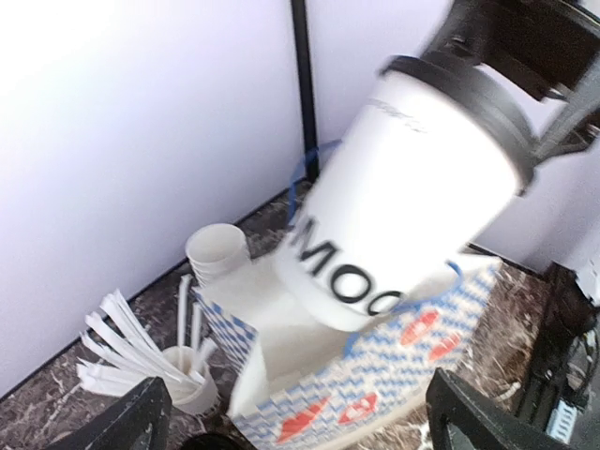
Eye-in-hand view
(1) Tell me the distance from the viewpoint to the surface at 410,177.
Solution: ~110 millimetres.
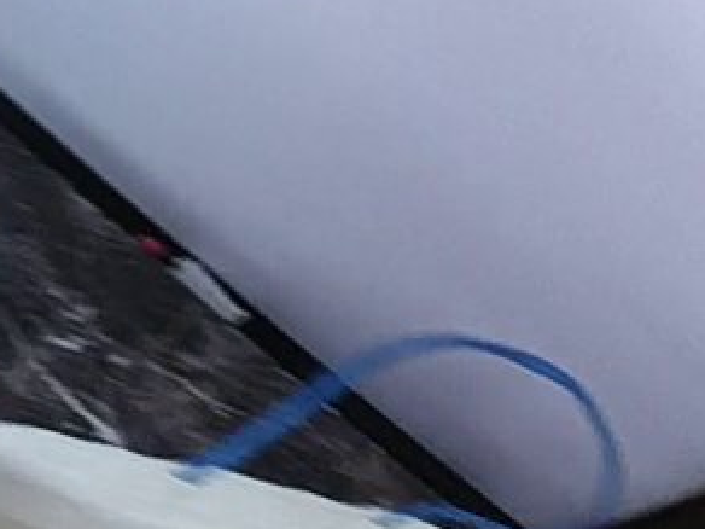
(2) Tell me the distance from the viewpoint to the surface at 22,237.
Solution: ~553 millimetres.
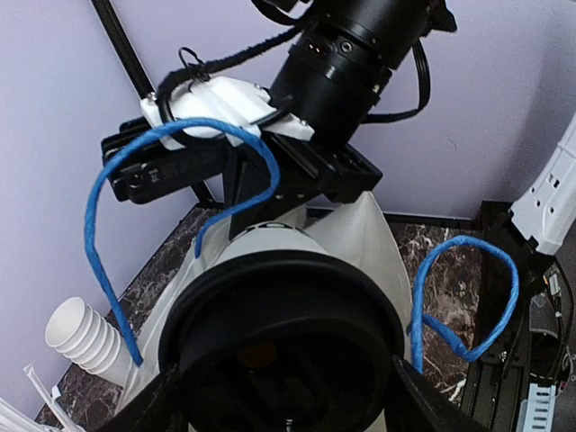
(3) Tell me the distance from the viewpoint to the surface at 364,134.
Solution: ~541 millimetres.
